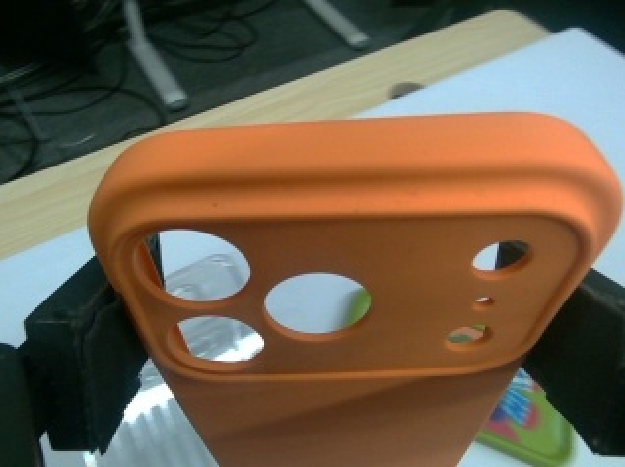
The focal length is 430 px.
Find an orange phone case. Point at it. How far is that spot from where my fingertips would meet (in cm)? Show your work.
Where the fingertips would meet: pixel (328, 255), depth ≈ 11.2 cm
Orange phone case: pixel (371, 201), depth ≈ 5.3 cm
Ahead = object depth - fingertip depth = 5.3 - 11.2 = -5.9 cm
Right of the fingertips ≈ 0.0 cm
Down from the fingertips ≈ -1.0 cm
Total distance = sqrt(ahead^2 + right^2 + down^2) = sqrt((-5.9)^2 + 0.0^2 + (-1.0)^2) = 6.0 cm
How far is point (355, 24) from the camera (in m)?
1.705
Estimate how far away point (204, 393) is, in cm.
8.5
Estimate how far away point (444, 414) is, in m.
0.090
